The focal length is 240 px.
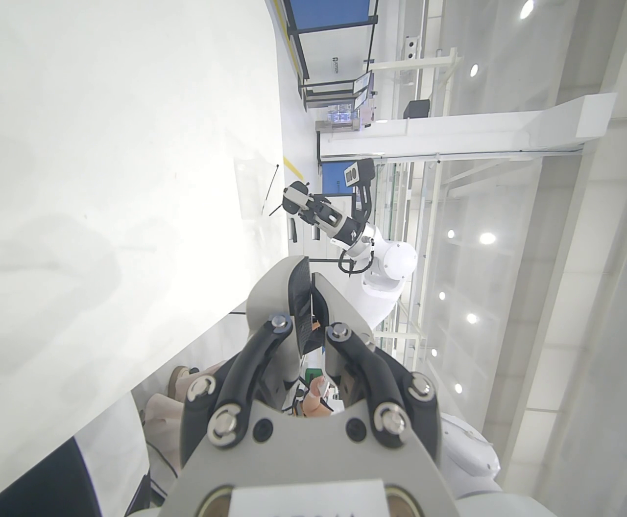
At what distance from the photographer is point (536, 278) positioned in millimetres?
2743

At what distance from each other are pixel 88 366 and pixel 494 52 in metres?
4.956

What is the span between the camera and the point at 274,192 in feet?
1.716

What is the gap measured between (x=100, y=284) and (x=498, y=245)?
13.689 feet

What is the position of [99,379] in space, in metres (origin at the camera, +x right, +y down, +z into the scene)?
(-0.151, 0.077, 0.156)

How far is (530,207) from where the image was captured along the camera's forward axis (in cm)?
273.9

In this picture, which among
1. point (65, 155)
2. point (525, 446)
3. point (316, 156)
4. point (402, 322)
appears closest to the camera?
point (65, 155)

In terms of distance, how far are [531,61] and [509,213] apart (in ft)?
5.834

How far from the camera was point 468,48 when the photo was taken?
10.929ft

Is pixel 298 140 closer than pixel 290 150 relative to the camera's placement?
No

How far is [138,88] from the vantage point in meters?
0.183

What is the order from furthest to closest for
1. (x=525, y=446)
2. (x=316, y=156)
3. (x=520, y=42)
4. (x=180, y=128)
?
(x=316, y=156)
(x=525, y=446)
(x=520, y=42)
(x=180, y=128)

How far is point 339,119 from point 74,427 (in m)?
4.787

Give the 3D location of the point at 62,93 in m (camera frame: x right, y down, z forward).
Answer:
(-0.152, -0.111, 0.130)

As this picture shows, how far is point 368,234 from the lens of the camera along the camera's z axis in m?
0.405

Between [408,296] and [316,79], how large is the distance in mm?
4270

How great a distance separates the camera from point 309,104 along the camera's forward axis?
135.38 inches

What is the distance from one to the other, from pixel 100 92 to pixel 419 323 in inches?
213.22

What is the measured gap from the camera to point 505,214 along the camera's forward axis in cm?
305.2

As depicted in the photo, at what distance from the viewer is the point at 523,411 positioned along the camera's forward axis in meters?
2.836

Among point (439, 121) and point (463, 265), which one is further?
point (463, 265)

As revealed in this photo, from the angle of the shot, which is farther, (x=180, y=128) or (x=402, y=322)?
(x=402, y=322)

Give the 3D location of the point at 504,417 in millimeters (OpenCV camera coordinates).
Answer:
(2904, 2150, 3208)
